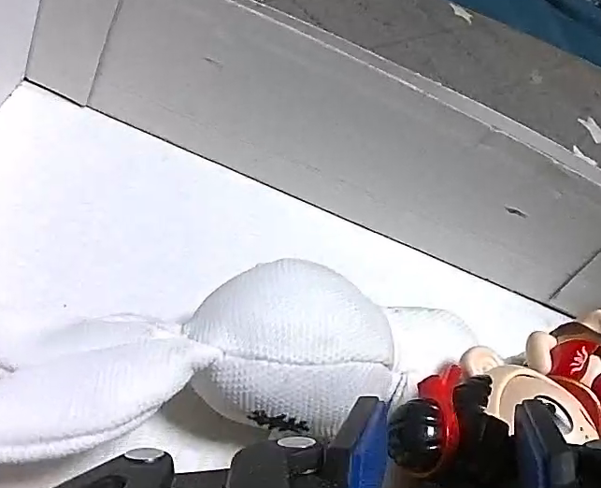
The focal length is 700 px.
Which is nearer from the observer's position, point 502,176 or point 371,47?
point 502,176

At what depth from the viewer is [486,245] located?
279mm

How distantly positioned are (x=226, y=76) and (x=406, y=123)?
0.225 feet

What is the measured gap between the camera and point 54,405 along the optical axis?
151 mm

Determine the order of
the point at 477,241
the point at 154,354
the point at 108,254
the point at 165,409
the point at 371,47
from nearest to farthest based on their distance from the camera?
the point at 154,354 → the point at 165,409 → the point at 108,254 → the point at 477,241 → the point at 371,47

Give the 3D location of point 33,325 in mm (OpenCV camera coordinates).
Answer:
(-79, 23, 192)

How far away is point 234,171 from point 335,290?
0.102 m

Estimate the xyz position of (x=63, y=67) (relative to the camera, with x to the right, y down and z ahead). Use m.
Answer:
(-0.096, -0.067, 0.256)

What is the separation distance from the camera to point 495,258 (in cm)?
28.3

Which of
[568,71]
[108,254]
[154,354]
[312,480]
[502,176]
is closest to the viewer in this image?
[312,480]

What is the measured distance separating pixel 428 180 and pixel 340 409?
0.115 metres

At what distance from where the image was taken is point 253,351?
0.182 metres

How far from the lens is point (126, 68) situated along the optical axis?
0.253 m

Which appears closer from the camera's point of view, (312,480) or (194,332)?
(312,480)

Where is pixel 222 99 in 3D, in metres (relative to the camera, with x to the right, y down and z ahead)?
(-0.030, -0.053, 0.256)

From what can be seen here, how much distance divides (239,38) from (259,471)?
177 millimetres

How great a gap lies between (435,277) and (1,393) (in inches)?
7.34

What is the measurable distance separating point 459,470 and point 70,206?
16.0 cm

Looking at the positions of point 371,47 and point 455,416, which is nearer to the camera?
point 455,416

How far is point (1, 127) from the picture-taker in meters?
0.248

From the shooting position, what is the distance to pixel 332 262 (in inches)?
10.59

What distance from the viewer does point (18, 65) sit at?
25.0cm

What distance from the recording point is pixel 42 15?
241 millimetres
